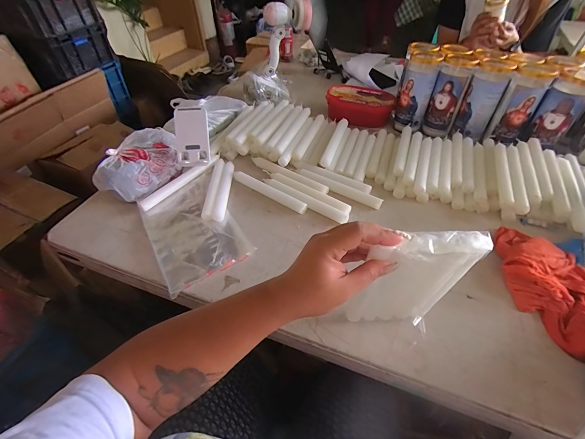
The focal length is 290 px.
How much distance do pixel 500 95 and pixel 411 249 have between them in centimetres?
64.2

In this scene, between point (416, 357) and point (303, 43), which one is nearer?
point (416, 357)

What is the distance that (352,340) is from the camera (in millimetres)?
415

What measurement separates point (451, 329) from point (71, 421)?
452 mm

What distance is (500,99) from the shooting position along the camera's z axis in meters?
0.694

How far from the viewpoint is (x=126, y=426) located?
0.271 m

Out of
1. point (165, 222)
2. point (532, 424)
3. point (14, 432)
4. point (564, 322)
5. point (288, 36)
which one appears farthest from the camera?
point (288, 36)

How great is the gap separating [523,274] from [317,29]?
817 millimetres

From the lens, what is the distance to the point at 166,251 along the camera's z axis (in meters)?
0.525

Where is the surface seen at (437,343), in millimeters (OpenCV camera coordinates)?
(204, 175, 413)

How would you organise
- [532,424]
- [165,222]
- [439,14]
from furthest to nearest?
1. [439,14]
2. [165,222]
3. [532,424]

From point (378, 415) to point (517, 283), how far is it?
306 millimetres

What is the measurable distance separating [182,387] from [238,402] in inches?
10.60

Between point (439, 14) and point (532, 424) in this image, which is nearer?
point (532, 424)

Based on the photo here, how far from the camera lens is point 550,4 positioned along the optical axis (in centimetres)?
107.0

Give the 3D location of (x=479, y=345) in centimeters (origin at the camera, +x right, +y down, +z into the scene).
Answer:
(26.2, 17.7, 41.1)

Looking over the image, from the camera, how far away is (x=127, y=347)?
1.010ft

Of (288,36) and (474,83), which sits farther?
(288,36)

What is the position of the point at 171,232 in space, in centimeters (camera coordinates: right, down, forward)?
(-22.6, 2.4, 54.9)

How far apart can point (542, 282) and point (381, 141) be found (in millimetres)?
449

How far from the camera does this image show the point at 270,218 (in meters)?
0.589

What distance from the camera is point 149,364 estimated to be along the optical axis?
29.1 cm

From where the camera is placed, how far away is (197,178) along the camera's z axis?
0.658m
